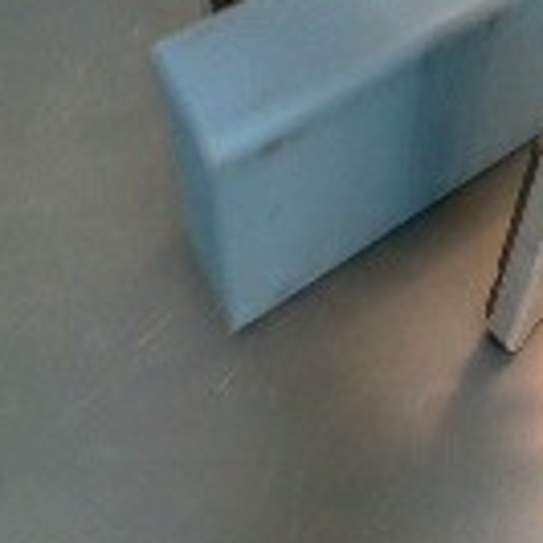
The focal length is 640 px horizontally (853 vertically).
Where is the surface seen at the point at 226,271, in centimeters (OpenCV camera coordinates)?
(-0.8, 0.0, 12.0)

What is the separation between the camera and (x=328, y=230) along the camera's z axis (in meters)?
0.128

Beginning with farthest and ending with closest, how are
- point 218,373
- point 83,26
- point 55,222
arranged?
point 83,26
point 55,222
point 218,373

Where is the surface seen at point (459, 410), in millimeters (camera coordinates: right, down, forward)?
(37, 20, 122)

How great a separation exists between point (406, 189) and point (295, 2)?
0.124 ft

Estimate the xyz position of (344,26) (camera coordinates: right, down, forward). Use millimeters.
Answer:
(13, -33, 114)

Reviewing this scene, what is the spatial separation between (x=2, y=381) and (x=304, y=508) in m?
0.063

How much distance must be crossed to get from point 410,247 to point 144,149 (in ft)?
0.219

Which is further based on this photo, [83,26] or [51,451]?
[83,26]

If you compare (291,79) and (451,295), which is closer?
(291,79)

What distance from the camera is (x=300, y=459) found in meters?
0.119

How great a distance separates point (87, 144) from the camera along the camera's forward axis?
16.1cm

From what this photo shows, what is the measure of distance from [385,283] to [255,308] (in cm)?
2.9

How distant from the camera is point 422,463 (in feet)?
0.386

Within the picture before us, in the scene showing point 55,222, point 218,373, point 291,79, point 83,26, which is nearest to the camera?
point 291,79

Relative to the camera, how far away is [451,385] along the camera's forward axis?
12.5cm

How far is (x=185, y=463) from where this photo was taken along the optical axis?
120 millimetres

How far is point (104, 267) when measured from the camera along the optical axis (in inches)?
5.63

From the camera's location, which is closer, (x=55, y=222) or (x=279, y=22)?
(x=279, y=22)

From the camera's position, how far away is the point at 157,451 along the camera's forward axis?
12.2 centimetres

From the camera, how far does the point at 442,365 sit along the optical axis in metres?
0.127

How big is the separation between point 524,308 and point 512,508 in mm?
29
